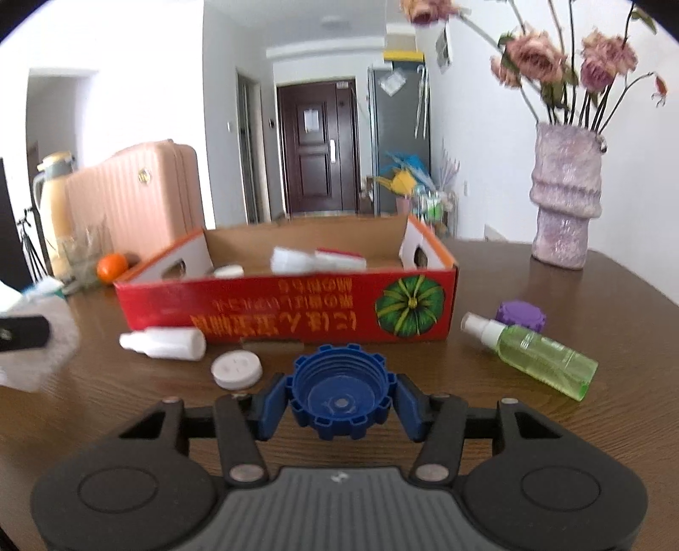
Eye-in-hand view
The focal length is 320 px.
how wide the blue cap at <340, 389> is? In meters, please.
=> Approximately 0.044 m.
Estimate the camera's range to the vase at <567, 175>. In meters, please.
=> Approximately 0.368 m.
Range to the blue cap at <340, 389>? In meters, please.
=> Approximately 0.139 m.
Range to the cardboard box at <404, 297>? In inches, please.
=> Approximately 10.1 in.
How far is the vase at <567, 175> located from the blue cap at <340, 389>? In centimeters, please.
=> Approximately 48.6 cm.
